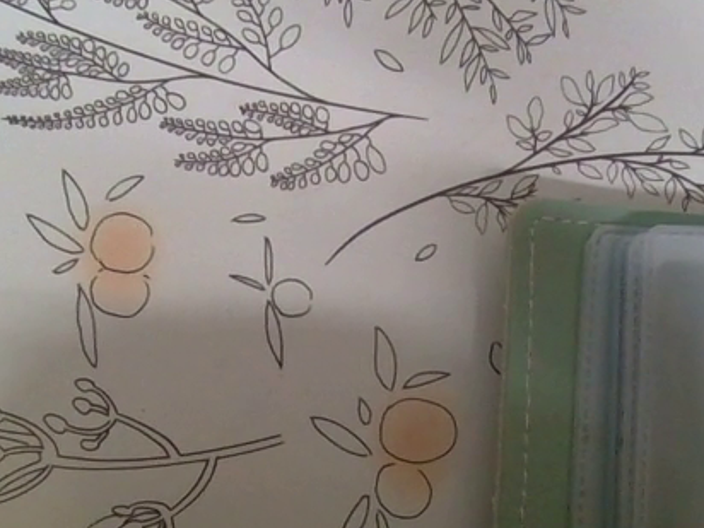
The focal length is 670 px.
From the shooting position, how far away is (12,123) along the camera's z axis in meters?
0.113

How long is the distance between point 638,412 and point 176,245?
0.078 metres

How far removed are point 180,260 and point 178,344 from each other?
1.4cm

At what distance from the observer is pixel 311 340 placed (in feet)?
0.361

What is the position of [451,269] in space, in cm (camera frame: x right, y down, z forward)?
(1.7, 0.1, 11.3)

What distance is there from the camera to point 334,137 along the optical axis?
11.5cm

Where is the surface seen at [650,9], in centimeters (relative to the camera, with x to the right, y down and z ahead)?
(5.3, -4.5, 12.1)

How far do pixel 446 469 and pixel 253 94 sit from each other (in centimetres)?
7.1

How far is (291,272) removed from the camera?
0.112 meters

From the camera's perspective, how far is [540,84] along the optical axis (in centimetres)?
11.8

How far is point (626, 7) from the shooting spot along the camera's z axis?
12.1cm

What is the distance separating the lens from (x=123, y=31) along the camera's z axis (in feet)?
0.382

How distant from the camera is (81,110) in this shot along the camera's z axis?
0.375 ft

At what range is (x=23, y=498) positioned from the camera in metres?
0.104

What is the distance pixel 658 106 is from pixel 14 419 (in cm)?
12.2

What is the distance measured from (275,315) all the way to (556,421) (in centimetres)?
4.8

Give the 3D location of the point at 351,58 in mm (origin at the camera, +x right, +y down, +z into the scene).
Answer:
(0, -35, 118)
